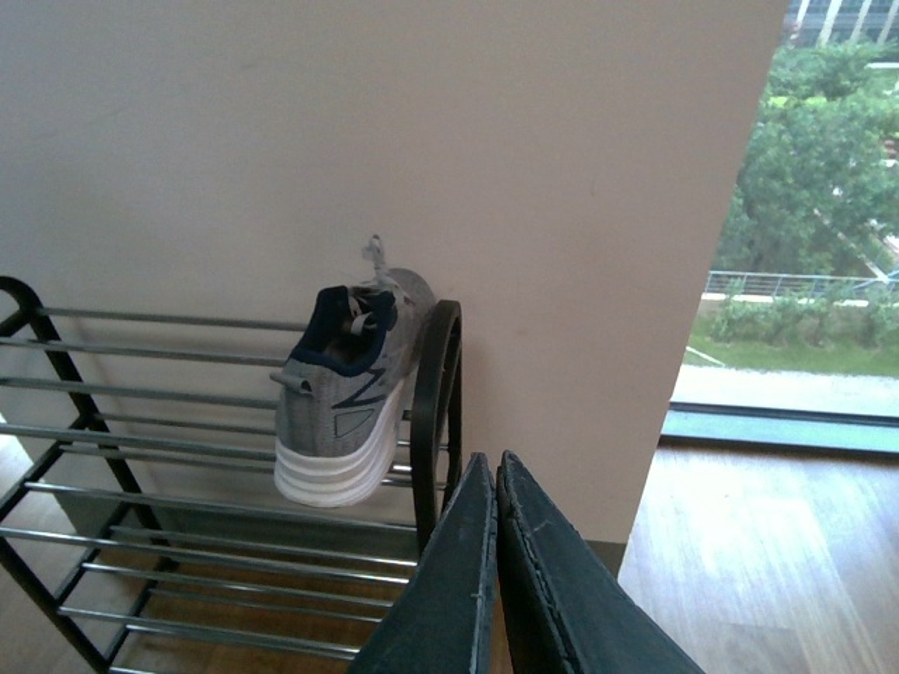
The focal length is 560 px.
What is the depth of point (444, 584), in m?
0.067
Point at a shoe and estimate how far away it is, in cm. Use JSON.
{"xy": [344, 375], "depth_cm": 35.2}
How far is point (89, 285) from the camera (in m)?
0.622
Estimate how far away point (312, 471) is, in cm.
36.8
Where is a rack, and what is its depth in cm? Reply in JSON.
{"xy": [142, 413], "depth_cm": 74.4}
